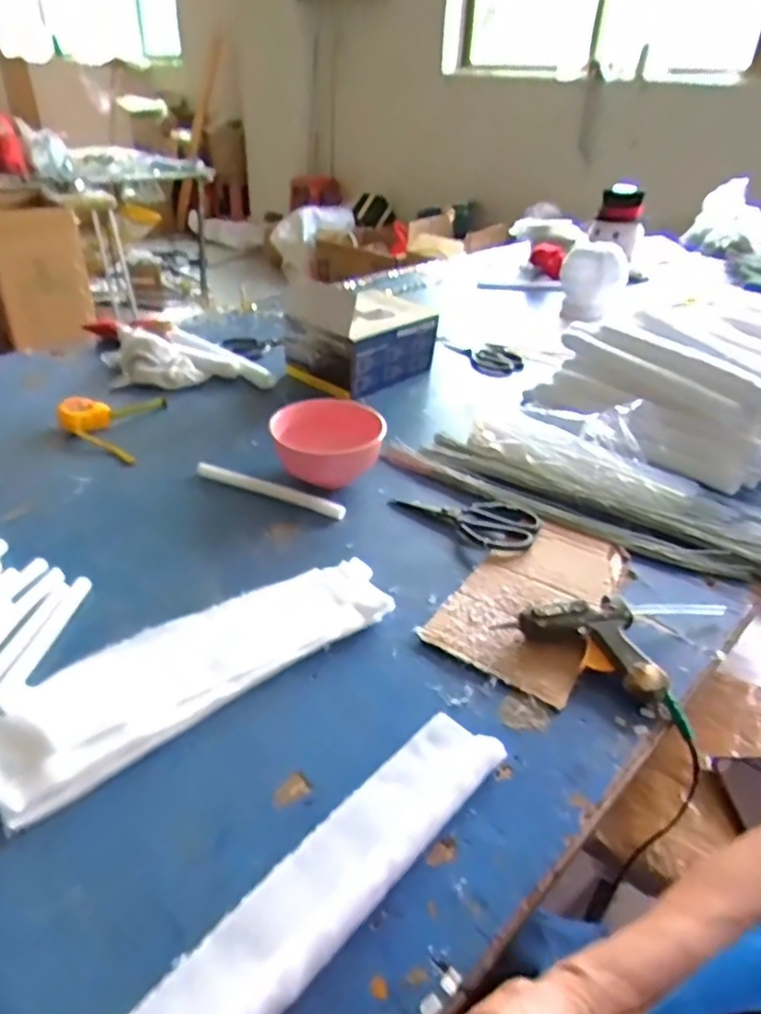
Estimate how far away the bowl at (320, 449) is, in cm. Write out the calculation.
Edge pixels: (268, 431), (387, 431)
Actual span across the line of sight ≈ 15.9 cm
Span in pixels = 387 - 268 = 119 px
Focal length ≈ 640 px
Distance from the camera = focal length × actual span / span in pixels = 640 × 15.9 / 119 = 85.5 cm
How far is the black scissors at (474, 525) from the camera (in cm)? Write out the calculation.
Edge pixels: (390, 500), (536, 537)
Actual span across the line of sight ≈ 19.1 cm
Span in pixels = √((536 - 390)² + (537 - 500)²) = 151 px
Distance from the camera = focal length × actual span / span in pixels = 640 × 19.1 / 151 = 81.0 cm
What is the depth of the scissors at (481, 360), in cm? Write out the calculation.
Edge pixels: (447, 348), (522, 357)
Actual span across the line of sight ≈ 15.5 cm
Span in pixels = √((522 - 447)² + (357 - 348)²) = 76 px
Distance from the camera = focal length × actual span / span in pixels = 640 × 15.5 / 76 = 130.5 cm
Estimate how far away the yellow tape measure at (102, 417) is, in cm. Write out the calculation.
Edge pixels: (57, 406), (166, 406)
Actual span across the line of sight ≈ 16.6 cm
Span in pixels = 166 - 57 = 109 px
Distance from the camera = focal length × actual span / span in pixels = 640 × 16.6 / 109 = 97.5 cm
